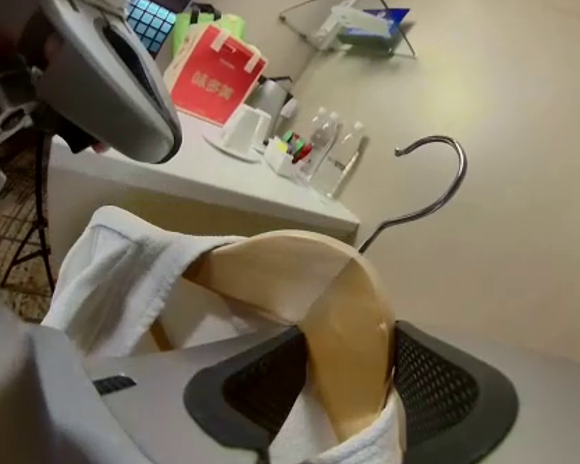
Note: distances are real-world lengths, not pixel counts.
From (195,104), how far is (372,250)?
634 millimetres

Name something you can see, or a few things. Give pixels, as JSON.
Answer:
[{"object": "white bathrobe", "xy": [113, 259]}, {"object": "wooden hanger", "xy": [320, 300]}]

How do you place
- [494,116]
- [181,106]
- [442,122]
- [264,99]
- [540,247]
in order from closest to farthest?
[540,247] < [494,116] < [442,122] < [181,106] < [264,99]

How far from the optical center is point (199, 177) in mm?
283

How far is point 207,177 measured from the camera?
29.7 cm

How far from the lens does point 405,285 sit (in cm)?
38.6

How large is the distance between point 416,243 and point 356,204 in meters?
0.188

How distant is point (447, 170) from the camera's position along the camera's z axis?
1.102 ft

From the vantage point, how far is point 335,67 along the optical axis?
66.4 cm

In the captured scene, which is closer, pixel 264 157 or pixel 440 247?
pixel 440 247

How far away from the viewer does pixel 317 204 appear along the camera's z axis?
45.1cm

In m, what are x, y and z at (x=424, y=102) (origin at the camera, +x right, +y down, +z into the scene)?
(0.314, -0.322, 0.382)

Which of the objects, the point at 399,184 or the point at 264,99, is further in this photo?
the point at 264,99

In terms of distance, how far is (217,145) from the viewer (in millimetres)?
422

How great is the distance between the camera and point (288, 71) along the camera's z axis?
813mm

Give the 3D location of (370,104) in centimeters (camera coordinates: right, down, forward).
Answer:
(21.8, -37.3, 51.3)

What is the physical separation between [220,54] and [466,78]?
65.2 centimetres

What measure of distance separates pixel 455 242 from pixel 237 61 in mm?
733
